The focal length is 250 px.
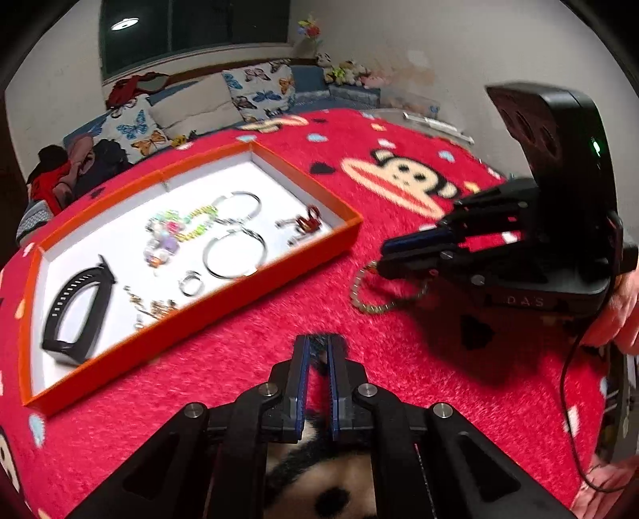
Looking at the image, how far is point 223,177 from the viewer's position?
247 millimetres

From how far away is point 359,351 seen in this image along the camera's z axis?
0.474ft

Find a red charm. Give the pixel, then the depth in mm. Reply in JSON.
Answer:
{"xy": [305, 221], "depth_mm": 199}

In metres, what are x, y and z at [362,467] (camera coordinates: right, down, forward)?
(0.022, 0.098, 0.099)

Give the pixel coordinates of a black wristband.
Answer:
[76,307]

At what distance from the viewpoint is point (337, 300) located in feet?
0.548

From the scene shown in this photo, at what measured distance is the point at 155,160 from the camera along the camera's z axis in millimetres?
295

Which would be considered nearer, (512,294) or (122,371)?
(512,294)

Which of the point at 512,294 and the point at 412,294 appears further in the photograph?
the point at 412,294

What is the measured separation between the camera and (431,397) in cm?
12.4

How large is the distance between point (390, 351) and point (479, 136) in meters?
1.983

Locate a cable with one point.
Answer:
[563, 399]

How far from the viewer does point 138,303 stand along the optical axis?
143mm

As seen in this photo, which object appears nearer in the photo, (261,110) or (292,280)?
(292,280)

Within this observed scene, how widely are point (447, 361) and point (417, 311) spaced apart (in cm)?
4.3

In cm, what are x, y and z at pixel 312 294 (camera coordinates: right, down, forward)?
(-0.5, 1.1, 16.9)

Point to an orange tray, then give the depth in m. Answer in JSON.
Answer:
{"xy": [223, 295], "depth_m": 0.130}

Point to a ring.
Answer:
(191, 284)

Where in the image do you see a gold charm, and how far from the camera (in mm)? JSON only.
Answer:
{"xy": [375, 295], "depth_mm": 172}

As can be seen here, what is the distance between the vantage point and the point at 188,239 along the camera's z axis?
0.606 feet

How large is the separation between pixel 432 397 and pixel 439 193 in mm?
250

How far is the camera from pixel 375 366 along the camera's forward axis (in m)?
0.137

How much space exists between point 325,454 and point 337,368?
0.055m
